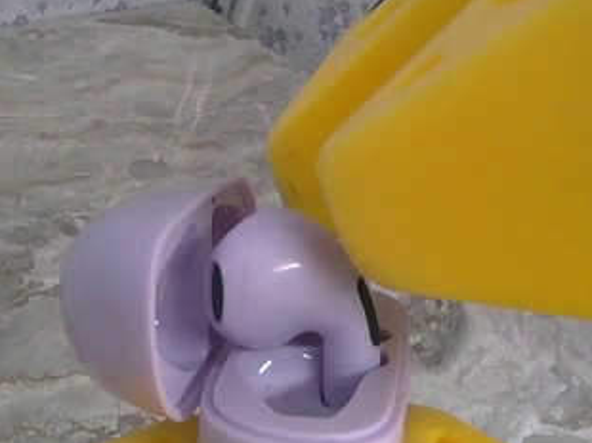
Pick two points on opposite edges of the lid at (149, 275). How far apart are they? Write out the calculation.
Actual size: about 2.1 cm
Edges: (120, 398), (170, 192)
Size in the image = sqrt((170 - 120)^2 + (398 - 192)^2) = 212 px
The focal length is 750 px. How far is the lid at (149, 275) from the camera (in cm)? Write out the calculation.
Distance from the camera = focal length * actual size / size in the image = 750 * 2.1 / 212 = 7.4 cm
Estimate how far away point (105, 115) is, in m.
0.55
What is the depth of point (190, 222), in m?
0.08
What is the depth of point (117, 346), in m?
0.07
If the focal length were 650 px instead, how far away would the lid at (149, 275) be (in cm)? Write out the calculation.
Distance from the camera = focal length * actual size / size in the image = 650 * 2.1 / 212 = 6.4 cm
